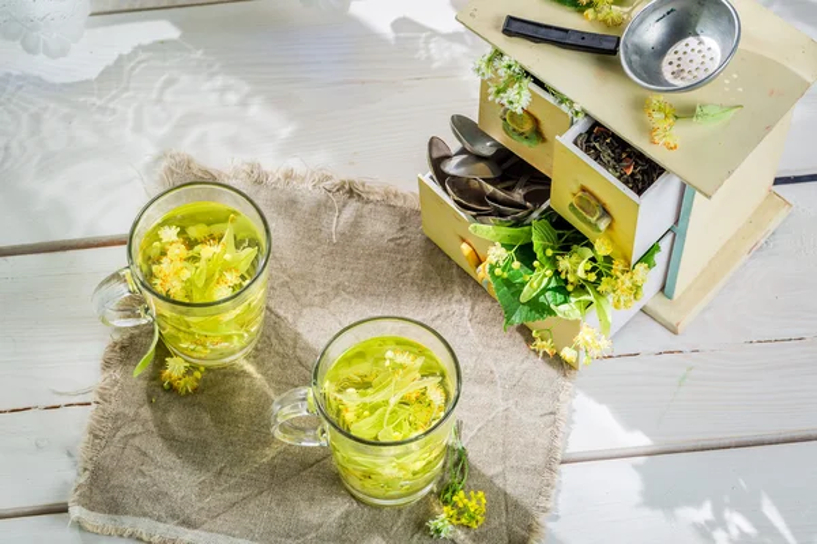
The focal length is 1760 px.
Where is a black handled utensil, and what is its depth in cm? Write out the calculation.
Pixel: (561, 36)
Edge pixels: (503, 25), (617, 48)
Size in pixels = √((617 - 503)² + (48 - 25)²) = 116 px
Real size ≈ 6.3 cm
Distance from the camera = focal length × real size / size in pixels = 1760 × 6.3 / 116 = 95.6 cm
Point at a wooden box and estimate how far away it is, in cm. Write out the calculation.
Pixel: (459, 234)
Edge pixels: (421, 215), (642, 308)
Size in pixels = √((642 - 421)² + (308 - 215)²) = 240 px
Real size ≈ 14.2 cm
Distance from the camera = focal length × real size / size in pixels = 1760 × 14.2 / 240 = 104.1 cm
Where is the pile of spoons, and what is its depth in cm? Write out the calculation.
Pixel: (488, 177)
Edge pixels: (432, 138), (539, 214)
Size in pixels = √((539 - 432)² + (214 - 138)²) = 131 px
Real size ≈ 7.7 cm
Distance from the camera = focal length × real size / size in pixels = 1760 × 7.7 / 131 = 103.5 cm
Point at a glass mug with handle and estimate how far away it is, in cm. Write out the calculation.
Pixel: (379, 408)
Edge pixels: (358, 499), (398, 317)
Size in pixels = √((398 - 358)² + (499 - 317)²) = 186 px
Real size ≈ 10.2 cm
Distance from the camera = focal length × real size / size in pixels = 1760 × 10.2 / 186 = 96.5 cm
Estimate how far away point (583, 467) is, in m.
1.016
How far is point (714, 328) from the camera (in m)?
1.049
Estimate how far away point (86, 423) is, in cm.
103.7
